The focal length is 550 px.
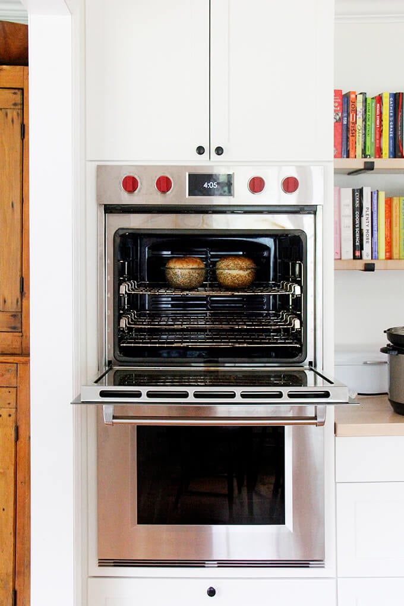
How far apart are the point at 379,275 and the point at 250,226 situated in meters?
0.86

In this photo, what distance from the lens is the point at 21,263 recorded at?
1.63m

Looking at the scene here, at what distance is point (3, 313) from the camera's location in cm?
164

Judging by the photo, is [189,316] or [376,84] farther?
[376,84]

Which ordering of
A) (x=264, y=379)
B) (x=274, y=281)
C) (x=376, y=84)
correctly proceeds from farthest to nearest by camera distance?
(x=376, y=84), (x=274, y=281), (x=264, y=379)

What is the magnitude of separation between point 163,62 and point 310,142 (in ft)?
1.59

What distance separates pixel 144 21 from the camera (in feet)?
5.23

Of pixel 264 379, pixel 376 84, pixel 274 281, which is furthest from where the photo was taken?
pixel 376 84

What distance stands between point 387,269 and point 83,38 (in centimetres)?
127

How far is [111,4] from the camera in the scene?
5.22 feet

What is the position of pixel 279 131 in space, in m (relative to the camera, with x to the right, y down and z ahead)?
(0.23, -0.50, 1.61)

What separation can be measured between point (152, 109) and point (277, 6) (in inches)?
18.3

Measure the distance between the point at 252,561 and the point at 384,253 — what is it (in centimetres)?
117

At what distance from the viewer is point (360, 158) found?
2.03m

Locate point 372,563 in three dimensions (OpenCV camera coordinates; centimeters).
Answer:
(49, 75, 159)

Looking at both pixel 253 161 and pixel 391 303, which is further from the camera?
pixel 391 303

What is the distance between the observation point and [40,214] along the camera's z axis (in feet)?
4.90

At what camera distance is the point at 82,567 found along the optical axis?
1591 mm

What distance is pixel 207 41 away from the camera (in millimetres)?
1592

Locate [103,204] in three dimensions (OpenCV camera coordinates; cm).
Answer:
(-29, -29, 161)

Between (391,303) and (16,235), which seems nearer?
(16,235)

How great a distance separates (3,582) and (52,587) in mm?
226

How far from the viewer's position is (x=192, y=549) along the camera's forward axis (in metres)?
1.60
